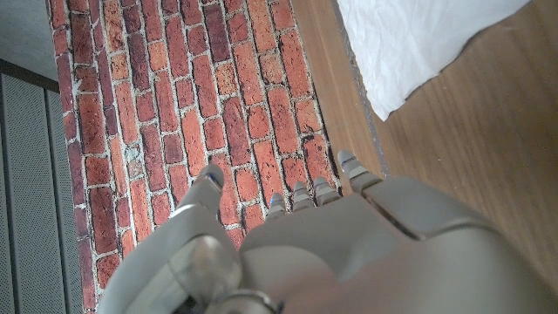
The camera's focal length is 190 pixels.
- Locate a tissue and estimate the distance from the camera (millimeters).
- (418,48), 146 mm
